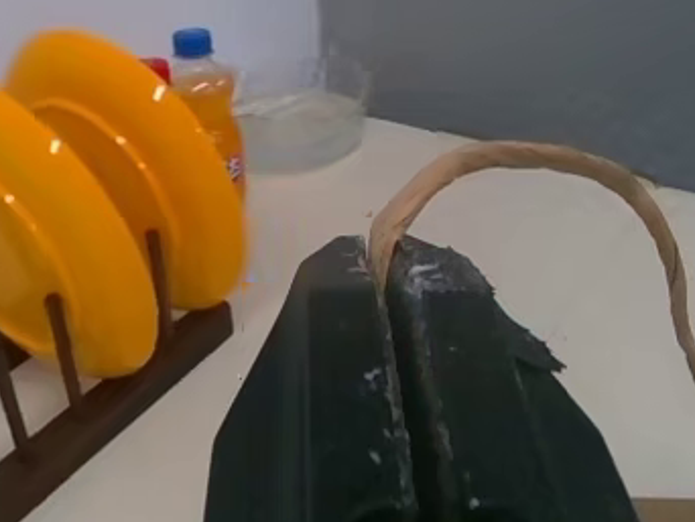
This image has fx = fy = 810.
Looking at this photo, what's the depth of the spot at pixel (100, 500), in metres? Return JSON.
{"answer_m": 0.410}
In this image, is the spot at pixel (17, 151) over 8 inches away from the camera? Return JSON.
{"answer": true}
